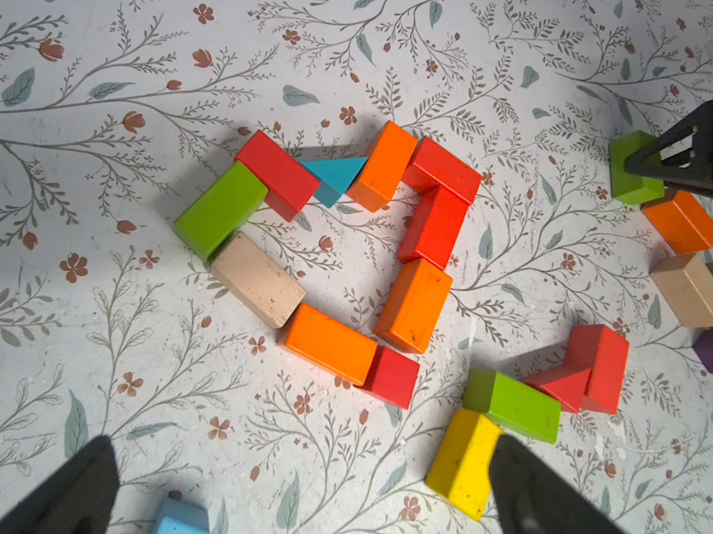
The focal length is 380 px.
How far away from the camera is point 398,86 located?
350 mm

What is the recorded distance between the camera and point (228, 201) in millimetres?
242

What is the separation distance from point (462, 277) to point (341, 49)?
0.215 m

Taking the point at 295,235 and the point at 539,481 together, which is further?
the point at 295,235

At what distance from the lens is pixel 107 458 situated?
0.087 m

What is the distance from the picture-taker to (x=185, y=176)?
0.261 metres

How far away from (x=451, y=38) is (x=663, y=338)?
1.121ft

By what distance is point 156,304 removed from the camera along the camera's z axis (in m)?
0.241

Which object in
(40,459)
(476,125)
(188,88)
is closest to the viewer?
(40,459)

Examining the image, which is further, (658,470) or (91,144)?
(658,470)

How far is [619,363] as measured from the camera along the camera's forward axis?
35.2cm

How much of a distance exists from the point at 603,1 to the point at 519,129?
0.241 m

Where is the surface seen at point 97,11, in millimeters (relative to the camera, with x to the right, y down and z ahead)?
(-195, -181, 252)

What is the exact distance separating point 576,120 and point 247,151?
36.0 cm

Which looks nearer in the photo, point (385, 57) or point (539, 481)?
point (539, 481)

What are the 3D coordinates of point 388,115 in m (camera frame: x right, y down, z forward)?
(0.027, -0.127, 0.341)

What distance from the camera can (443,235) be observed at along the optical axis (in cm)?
30.7

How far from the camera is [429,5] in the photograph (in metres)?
0.382

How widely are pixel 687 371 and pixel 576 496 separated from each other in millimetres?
438

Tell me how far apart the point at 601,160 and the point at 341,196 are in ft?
1.018

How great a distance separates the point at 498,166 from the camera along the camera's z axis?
1.245ft

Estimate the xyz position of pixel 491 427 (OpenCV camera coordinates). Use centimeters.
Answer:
(9.1, 10.4, 29.5)

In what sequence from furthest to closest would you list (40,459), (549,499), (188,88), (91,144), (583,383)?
(583,383)
(188,88)
(91,144)
(40,459)
(549,499)
